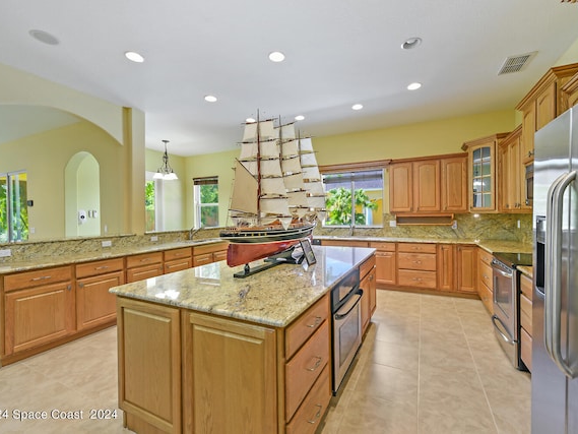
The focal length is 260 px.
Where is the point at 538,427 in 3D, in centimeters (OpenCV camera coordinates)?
(111, 93, 114)

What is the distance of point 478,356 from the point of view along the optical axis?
2.45 meters

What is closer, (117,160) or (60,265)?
(60,265)

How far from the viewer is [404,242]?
436cm

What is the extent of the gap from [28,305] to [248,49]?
323 centimetres

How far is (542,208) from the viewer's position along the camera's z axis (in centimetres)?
115

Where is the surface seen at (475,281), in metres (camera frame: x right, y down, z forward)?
(2.83, 0.97, 3.91)

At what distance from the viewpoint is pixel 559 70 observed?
196 centimetres

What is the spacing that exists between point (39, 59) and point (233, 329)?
344 cm

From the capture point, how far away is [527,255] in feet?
8.85

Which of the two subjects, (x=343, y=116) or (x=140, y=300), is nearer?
(x=140, y=300)

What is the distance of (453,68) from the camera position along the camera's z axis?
2.87 meters

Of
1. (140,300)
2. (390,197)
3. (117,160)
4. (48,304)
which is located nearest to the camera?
(140,300)

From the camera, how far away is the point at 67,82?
10.6ft

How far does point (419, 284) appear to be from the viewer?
14.0 feet

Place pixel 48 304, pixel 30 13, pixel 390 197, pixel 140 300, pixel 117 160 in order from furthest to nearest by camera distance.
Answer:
pixel 390 197 → pixel 117 160 → pixel 48 304 → pixel 30 13 → pixel 140 300

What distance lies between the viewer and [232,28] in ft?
7.38

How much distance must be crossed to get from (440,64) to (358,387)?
325cm

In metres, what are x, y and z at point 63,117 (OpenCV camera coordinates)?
(-3.49, -1.54, 4.16)

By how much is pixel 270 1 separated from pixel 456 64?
211cm

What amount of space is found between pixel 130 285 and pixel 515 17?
3562 millimetres

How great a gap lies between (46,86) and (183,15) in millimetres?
2275

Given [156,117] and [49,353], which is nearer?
[49,353]
